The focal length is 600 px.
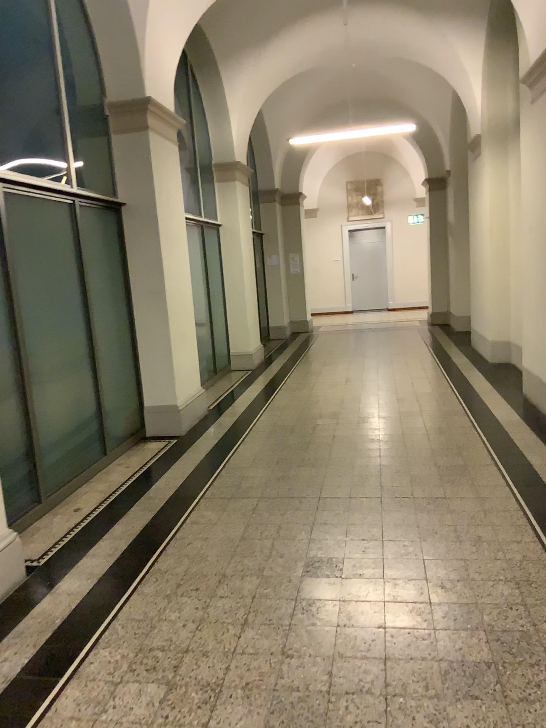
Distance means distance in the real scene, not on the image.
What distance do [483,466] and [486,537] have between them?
1122 mm

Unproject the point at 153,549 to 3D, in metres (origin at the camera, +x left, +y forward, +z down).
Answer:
(0.66, 3.38, 1.08)

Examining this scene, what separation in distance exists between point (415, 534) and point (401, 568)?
38 centimetres

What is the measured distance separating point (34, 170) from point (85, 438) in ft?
6.55

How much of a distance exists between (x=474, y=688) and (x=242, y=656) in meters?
0.88

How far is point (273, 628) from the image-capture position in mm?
2568

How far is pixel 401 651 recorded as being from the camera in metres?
2.36

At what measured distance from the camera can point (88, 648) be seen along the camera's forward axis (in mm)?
2514

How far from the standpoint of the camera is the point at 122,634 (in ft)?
8.53

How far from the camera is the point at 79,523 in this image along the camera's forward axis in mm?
3805

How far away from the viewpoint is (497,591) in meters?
2.69

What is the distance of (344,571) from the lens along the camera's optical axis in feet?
9.78

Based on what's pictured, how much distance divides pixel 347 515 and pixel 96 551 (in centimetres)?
147

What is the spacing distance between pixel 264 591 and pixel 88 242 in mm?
3153

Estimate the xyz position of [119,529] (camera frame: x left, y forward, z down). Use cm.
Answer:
(93, 369, 106)

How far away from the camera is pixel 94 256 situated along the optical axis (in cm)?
491

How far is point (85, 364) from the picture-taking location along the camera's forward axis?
474cm

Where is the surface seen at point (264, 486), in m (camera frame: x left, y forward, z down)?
(0.05, 4.25, 0.92)
